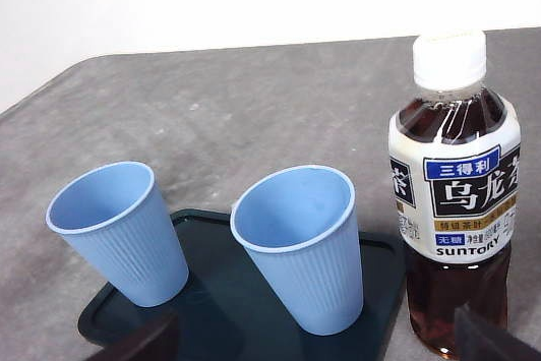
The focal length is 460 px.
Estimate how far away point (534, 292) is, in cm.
33.5
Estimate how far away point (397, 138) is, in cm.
21.9
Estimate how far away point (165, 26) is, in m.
0.808
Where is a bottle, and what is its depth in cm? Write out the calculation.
Position in the image: (456, 136)
Endpoints: (396, 195), (516, 195)
Apparent size = 516 - 396 = 120 px
Actual size ≈ 5.8 cm
Distance = focal length × actual size / apparent size = 460 × 5.8 / 120 = 22.2 cm
